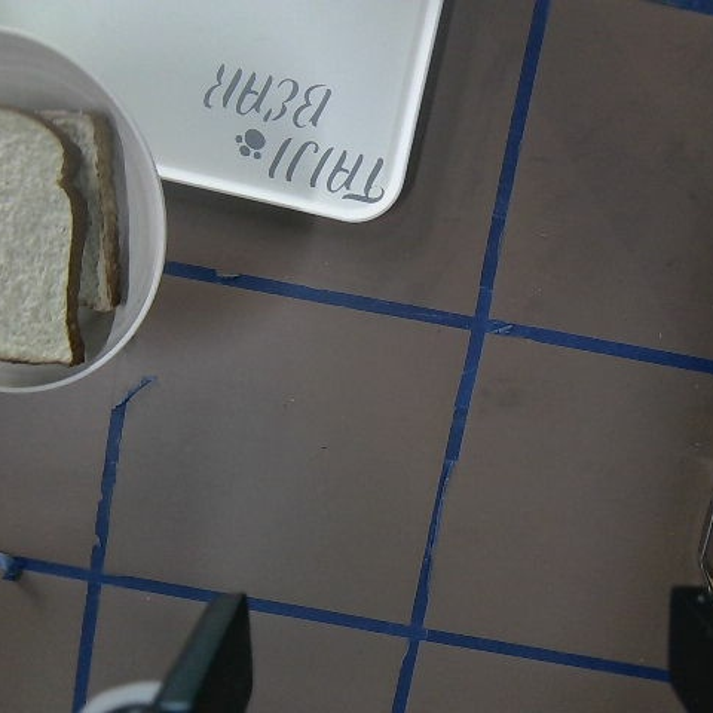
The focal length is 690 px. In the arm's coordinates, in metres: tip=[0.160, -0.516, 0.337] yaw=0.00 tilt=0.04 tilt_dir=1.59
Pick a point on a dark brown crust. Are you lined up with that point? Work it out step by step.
Dark brown crust: at (72, 156)
Spot straight below the gripper: (422, 403)
Error right in the picture ≈ -0.173 m
Error up in the picture ≈ 0.148 m
Picture right, in the arm's axes = (cos(yaw), sin(yaw)) = (cos(0.00), sin(0.00)) = (1.000, 0.000)
Picture up, in the arm's axes = (-sin(yaw), cos(yaw)) = (0.000, 1.000)
Move = error right × picture right + error up × picture up = -0.173 × (1.000, 0.000) + 0.148 × (0.000, 1.000) = (-0.173, 0.148) m
New position = tip + move = (0.160, -0.516) + (-0.173, 0.148) = (-0.013, -0.368) m
Distance to move = √((-0.173)² + 0.148²) = 0.228 m
Lined up (within 0.02 m)? 0.228 ≥ 0.02, so no
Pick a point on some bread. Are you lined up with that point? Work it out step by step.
Bread: at (6, 214)
Spot straight below the gripper: (422, 403)
Error right in the picture ≈ -0.205 m
Error up in the picture ≈ 0.121 m
Picture right, in the arm's axes = (cos(yaw), sin(yaw)) = (cos(0.00), sin(0.00)) = (1.000, 0.000)
Picture up, in the arm's axes = (-sin(yaw), cos(yaw)) = (0.000, 1.000)
Move = error right × picture right + error up × picture up = -0.205 × (1.000, 0.000) + 0.121 × (0.000, 1.000) = (-0.205, 0.121) m
New position = tip + move = (0.160, -0.516) + (-0.205, 0.121) = (-0.045, -0.395) m
Distance to move = √((-0.205)² + 0.121²) = 0.238 m
Lined up (within 0.02 m)? 0.238 ≥ 0.02, so no
